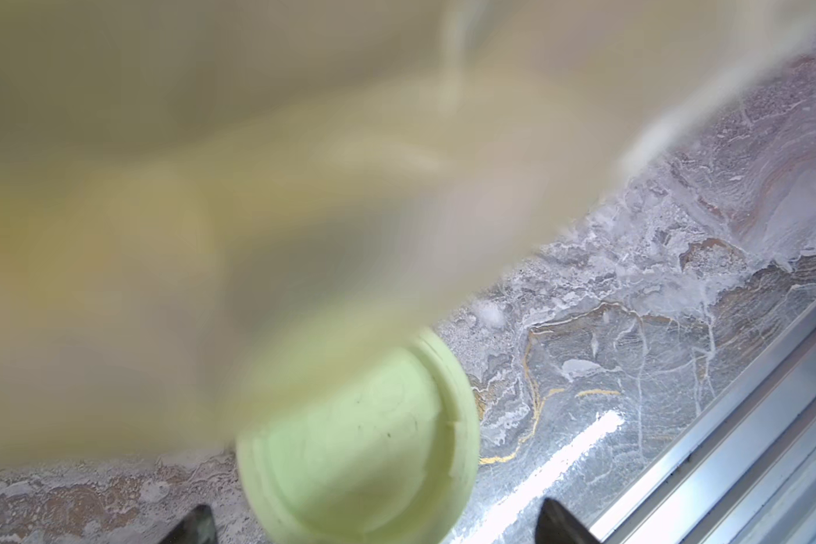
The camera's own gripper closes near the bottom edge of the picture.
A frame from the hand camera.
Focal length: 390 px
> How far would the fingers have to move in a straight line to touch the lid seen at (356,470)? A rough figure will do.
approximately 0.04 meters
